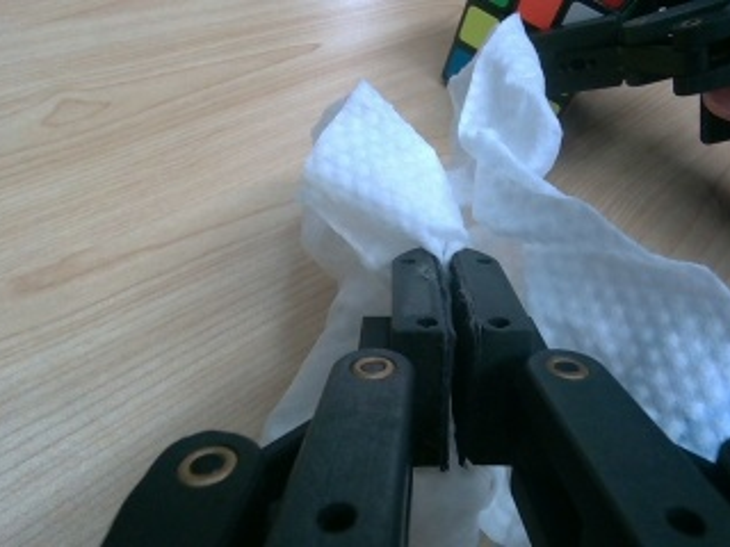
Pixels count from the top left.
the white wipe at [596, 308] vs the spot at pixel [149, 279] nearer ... The white wipe at [596, 308]
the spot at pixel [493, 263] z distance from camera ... 98 millimetres
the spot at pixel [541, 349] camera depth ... 76 millimetres
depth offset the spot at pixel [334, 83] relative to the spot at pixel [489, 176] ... 76 millimetres
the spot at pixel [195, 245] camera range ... 150 millimetres
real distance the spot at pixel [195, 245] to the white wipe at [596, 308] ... 112 millimetres
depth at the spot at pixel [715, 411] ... 83 millimetres
